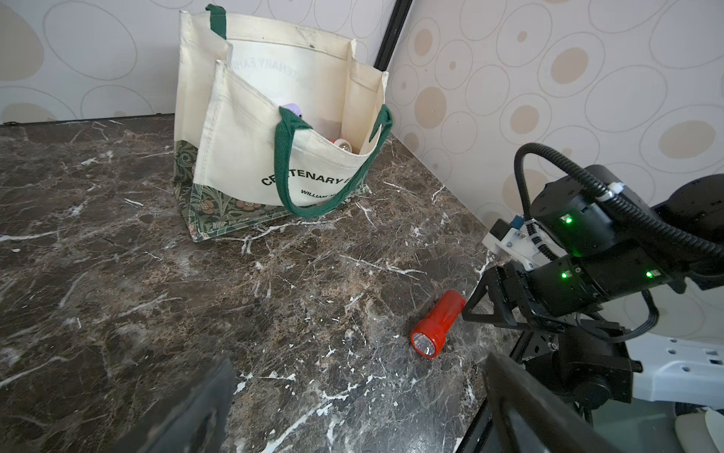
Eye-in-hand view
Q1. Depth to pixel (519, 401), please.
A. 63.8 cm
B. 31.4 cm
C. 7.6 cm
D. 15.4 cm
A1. C

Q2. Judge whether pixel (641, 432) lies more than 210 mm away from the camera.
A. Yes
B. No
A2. A

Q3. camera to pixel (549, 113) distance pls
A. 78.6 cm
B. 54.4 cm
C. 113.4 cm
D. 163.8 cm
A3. B

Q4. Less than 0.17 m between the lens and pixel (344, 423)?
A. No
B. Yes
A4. A

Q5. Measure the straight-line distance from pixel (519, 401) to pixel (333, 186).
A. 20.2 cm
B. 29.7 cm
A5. B

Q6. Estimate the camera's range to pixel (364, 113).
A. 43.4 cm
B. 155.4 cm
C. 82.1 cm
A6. A

